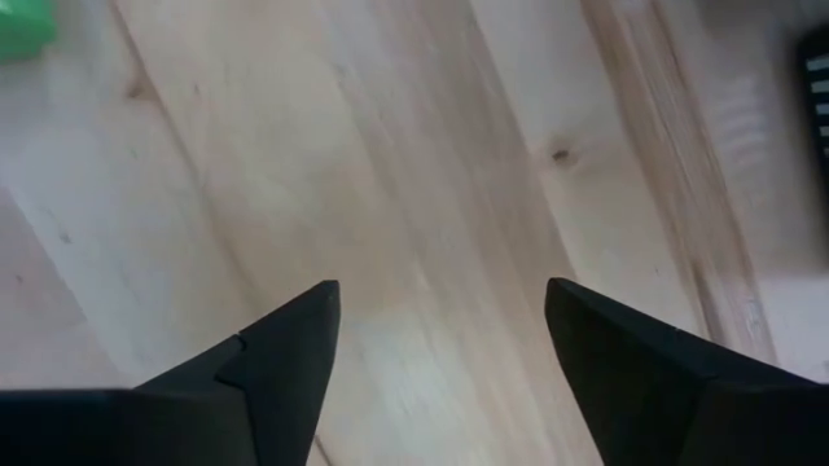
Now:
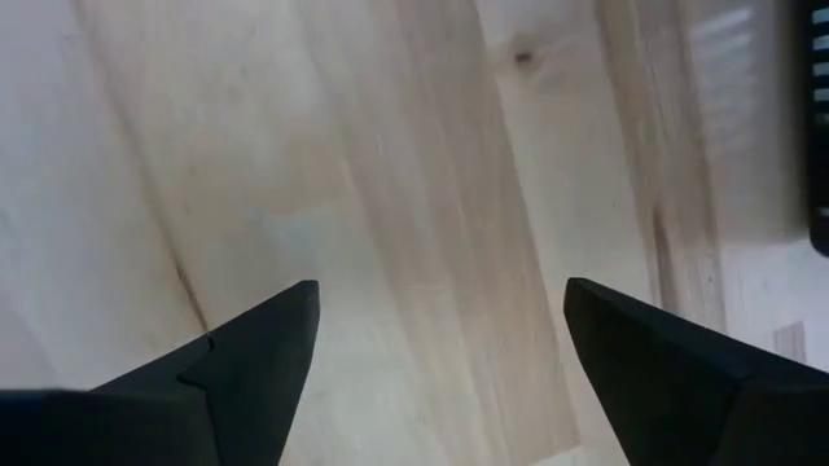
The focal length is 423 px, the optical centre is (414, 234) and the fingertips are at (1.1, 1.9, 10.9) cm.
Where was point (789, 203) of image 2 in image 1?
[820, 246]
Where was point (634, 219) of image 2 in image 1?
[675, 276]
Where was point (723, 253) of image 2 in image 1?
[764, 298]
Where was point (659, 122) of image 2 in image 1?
[687, 191]
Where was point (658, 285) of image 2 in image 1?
[707, 332]
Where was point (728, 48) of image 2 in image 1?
[741, 122]
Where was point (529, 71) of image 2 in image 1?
[566, 166]
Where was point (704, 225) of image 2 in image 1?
[742, 274]
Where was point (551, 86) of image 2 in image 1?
[587, 173]
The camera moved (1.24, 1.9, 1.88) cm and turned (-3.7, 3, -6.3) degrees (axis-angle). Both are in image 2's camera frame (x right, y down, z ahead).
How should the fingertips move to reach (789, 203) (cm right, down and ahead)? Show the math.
In image 1: (820, 246)
Lens distortion: small
Without the rotation = (820, 246) rotated by (3.7, -3, 6.3) degrees = (776, 260)
Disparity in y = 260 - 203 = 57 px
Pixels from centre = 260 - 234 = 26 px
Depth = (focal length × move down - pixels from centre × move ahead) / disparity = (423 × 1.9 - 26 × 1.88) / 57 = (803.7 - 48.88) / 57 = 754.82 / 57 = 13.2 cm
Right of the camera ≈ 11.9 cm
Down from the camera ≈ -1.0 cm
Offset = (right, down, depth) - fingertips = (11.9, -1.0, 13.2) - (1.1, 1.9, 10.9) = (10.8, -2.9, 2.3) cm
Between the fingers? no
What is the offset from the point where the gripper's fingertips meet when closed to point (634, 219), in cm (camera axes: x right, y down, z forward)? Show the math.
In image 1: (675, 276)
Lens distortion: small
Without the rotation = (675, 276) rotated by (3.7, -3, 6.3) degrees = (639, 274)
Disparity in y = 274 - 219 = 55 px
Pixels from centre = 274 - 234 = 40 px
Depth = (focal length × move down - pixels from centre × move ahead) / disparity = (423 × 1.9 - 40 × 1.88) / 55 = (803.7 - 75.2) / 55 = 728.5 / 55 = 13.2 cm
Right of the camera = (x - centre x) × depth / focal length = (634 - 414) × 13.2 / 423 = 6.9 cm
Down from the camera = (y - centre y) × depth / focal length = (219 - 234) × 13.2 / 423 = -0.5 cm
Offset = (right, down, depth) - fingertips = (6.9, -0.5, 13.2) - (1.1, 1.9, 10.9) = (5.8, -2.4, 2.3) cm
Between the fingers? no
